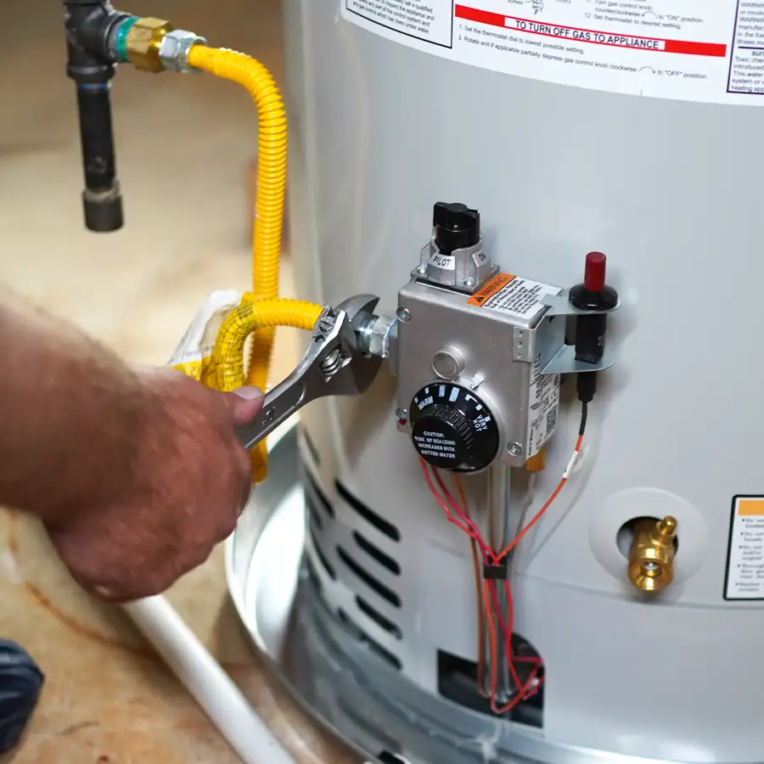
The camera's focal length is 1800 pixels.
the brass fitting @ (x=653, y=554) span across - 3 centimeters.
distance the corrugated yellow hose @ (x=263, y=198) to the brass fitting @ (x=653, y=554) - 32 centimeters.
